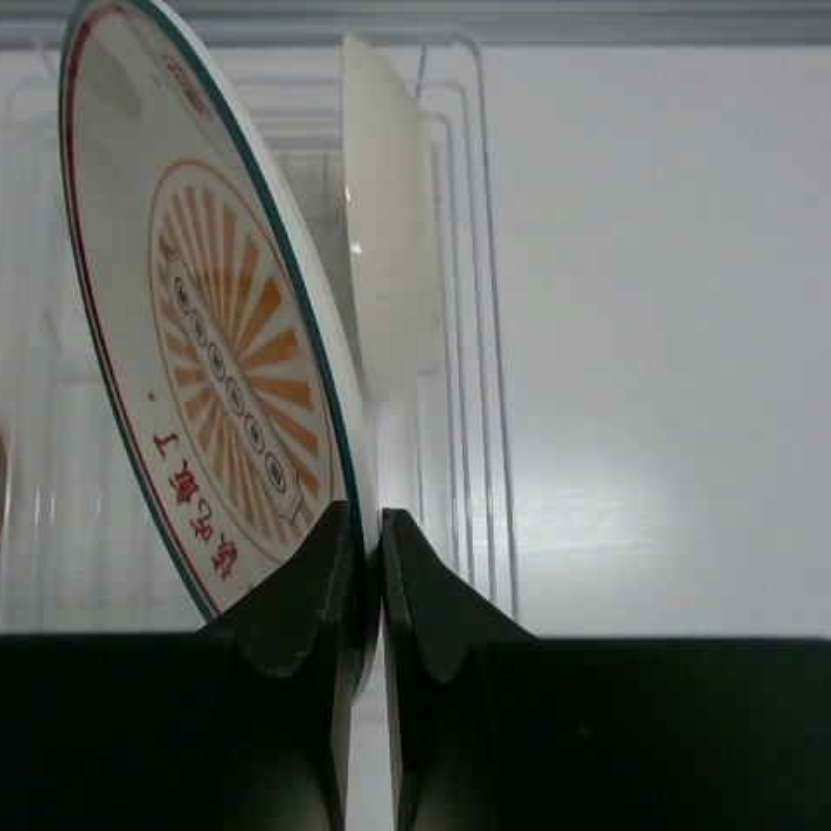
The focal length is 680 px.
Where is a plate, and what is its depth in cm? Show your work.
Position in the image: (386, 139)
Opposite edges: (378, 52), (404, 385)
Size in the image = √((404 - 378)² + (385 - 52)²) = 334 px
True size ≈ 16.1 cm
Distance = focal length × true size / size in the image = 680 × 16.1 / 334 = 32.8 cm
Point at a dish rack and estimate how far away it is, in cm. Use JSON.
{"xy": [82, 561], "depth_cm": 45.6}
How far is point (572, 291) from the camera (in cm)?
51.1
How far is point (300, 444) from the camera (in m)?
0.175
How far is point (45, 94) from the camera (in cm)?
52.1
